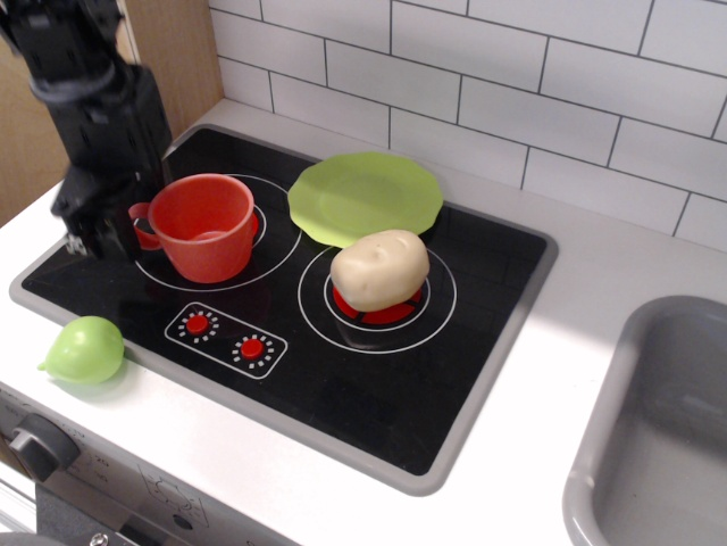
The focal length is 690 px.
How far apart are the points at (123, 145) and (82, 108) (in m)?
0.025
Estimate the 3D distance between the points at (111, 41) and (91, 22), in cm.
2.1
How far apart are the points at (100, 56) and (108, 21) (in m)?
0.018
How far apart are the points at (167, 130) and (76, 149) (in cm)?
4.6
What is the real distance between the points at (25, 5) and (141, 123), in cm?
6.8
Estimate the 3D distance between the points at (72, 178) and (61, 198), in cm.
1.5
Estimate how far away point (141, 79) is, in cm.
32.9
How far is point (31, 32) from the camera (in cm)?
30.1
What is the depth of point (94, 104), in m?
0.324
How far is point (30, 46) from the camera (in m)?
0.306
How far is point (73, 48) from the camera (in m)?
0.308
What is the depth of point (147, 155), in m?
0.345
